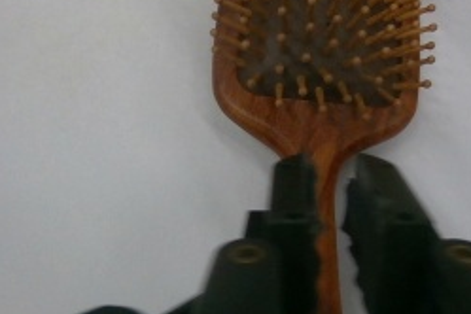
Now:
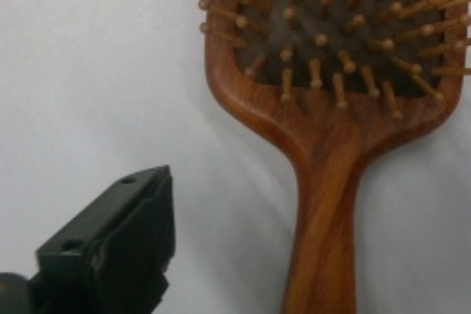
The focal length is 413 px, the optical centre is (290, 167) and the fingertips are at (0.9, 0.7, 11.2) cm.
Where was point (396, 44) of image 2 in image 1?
[363, 62]
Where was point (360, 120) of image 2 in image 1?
[337, 123]
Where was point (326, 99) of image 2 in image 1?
[310, 107]
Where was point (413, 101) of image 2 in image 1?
[379, 109]
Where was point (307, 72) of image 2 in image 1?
[295, 85]
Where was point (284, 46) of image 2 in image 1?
[277, 63]
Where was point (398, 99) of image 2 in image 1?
[367, 107]
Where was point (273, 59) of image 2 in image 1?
[267, 76]
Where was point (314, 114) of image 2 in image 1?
[301, 119]
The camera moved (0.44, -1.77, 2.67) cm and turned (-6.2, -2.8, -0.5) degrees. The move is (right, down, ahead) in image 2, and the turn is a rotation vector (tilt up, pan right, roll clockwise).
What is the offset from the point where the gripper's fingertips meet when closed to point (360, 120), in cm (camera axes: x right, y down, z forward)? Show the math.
Same point in image 1: (337, 123)
Lens distortion: small
Without the rotation = (337, 123) rotated by (6.2, 2.8, 0.5) degrees = (359, 77)
Parallax in y = 77 - 120 = -43 px
Pixels from centre = 77 - 167 = -90 px
Depth = (focal length * move down - pixels from centre * move ahead) / parallax = (413 * (-1.77) - (-90) * 2.67) / (-43) = (-731.01 - (-240.3)) / (-43) = -490.71 / (-43) = 11.4 cm
Right of the camera = (x - centre x) * depth / focal length = (360 - 290) * 11.4 / 413 = 1.9 cm
Down from the camera = (y - centre y) * depth / focal length = (120 - 167) * 11.4 / 413 = -1.3 cm
From the fingertips = (right, down, depth) - fingertips = (1.9, -1.3, 11.4) - (0.9, 0.7, 11.2) = (1.0, -2.0, 0.2) cm
Is that point where the fingertips would close? no
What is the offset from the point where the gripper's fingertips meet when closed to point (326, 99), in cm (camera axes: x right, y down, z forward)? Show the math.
Same point in image 1: (310, 107)
Lens distortion: small
Without the rotation = (310, 107) rotated by (6.2, 2.8, 0.5) degrees = (332, 60)
Parallax in y = 60 - 99 = -39 px
Pixels from centre = 60 - 167 = -107 px
Depth = (focal length * move down - pixels from centre * move ahead) / parallax = (413 * (-1.77) - (-107) * 2.67) / (-39) = (-731.01 - (-285.69)) / (-39) = -445.32 / (-39) = 11.4 cm
Right of the camera = (x - centre x) * depth / focal length = (326 - 290) * 11.4 / 413 = 1.0 cm
Down from the camera = (y - centre y) * depth / focal length = (99 - 167) * 11.4 / 413 = -1.9 cm
From the fingertips = (right, down, depth) - fingertips = (1.0, -1.9, 11.4) - (0.9, 0.7, 11.2) = (0.1, -2.6, 0.2) cm
Is that point where the fingertips would close? no
